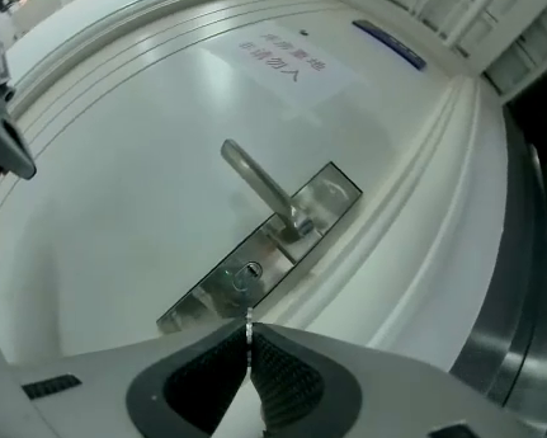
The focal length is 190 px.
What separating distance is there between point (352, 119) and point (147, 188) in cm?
37.4

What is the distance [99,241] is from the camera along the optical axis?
21.2cm

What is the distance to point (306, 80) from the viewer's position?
349mm

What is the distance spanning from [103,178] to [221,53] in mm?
360

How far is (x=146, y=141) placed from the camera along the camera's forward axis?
264mm

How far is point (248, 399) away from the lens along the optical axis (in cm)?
15.6

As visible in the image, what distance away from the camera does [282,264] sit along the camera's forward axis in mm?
233

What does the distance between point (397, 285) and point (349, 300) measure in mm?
64

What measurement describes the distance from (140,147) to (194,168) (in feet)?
0.352

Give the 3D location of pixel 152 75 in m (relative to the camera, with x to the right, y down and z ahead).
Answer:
(-0.247, -0.308, 0.305)

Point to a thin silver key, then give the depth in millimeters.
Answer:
(248, 323), 96 millimeters

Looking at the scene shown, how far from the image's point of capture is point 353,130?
12.87 inches

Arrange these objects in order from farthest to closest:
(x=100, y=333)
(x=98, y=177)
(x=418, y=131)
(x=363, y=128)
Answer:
(x=418, y=131) > (x=363, y=128) > (x=98, y=177) > (x=100, y=333)

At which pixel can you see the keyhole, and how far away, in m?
[248, 272], 0.226 m

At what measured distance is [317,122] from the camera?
31.9 cm

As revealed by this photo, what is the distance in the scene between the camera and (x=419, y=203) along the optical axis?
250 mm

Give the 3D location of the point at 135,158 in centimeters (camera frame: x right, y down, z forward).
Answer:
(-21.7, -9.9, 25.3)

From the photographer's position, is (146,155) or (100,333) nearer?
(100,333)

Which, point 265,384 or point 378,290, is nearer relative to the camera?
point 265,384

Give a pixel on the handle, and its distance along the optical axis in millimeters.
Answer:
(262, 182), 194 millimeters
